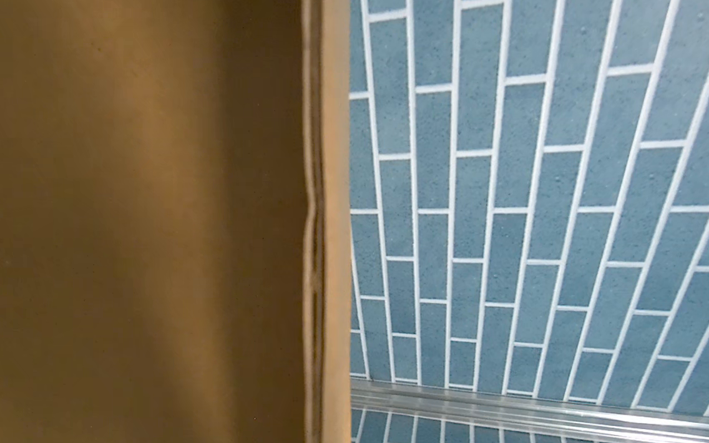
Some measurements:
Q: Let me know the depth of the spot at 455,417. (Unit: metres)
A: 0.626
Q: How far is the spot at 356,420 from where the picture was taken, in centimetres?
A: 64.6
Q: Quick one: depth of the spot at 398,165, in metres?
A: 0.491
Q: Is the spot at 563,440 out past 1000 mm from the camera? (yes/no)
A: no
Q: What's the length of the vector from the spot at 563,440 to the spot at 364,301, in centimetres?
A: 33.7
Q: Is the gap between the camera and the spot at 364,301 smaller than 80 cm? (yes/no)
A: yes
